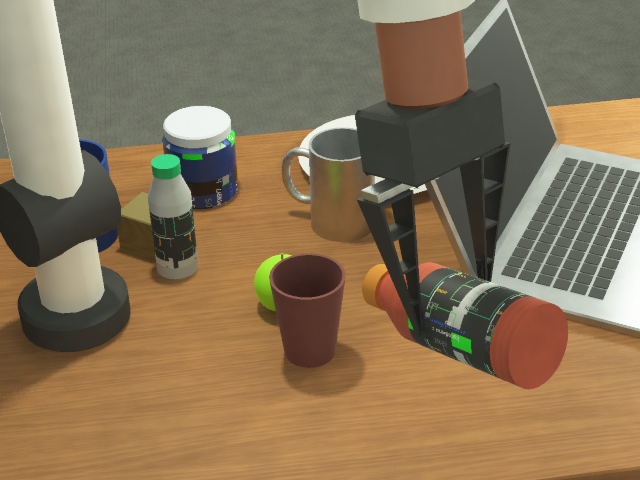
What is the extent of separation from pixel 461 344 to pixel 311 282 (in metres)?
0.47

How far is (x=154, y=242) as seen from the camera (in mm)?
1253

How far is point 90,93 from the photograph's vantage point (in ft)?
10.88

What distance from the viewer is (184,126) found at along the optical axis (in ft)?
4.40

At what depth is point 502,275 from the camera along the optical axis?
123.9 centimetres

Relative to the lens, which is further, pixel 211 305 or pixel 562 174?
pixel 562 174

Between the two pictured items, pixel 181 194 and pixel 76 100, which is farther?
pixel 76 100

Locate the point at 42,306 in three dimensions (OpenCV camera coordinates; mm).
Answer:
(-284, 68, 1176)

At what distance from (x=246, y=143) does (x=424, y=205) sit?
0.27 metres

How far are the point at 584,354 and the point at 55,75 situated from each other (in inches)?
22.77

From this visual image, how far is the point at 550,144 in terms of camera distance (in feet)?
4.71

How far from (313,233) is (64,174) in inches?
13.64

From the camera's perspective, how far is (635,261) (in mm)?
1254

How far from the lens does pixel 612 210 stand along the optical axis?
52.54 inches

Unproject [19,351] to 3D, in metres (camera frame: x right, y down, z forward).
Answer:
(-0.306, 0.114, 1.173)

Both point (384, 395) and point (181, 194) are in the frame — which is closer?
point (384, 395)

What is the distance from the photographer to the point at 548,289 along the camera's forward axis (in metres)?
1.22
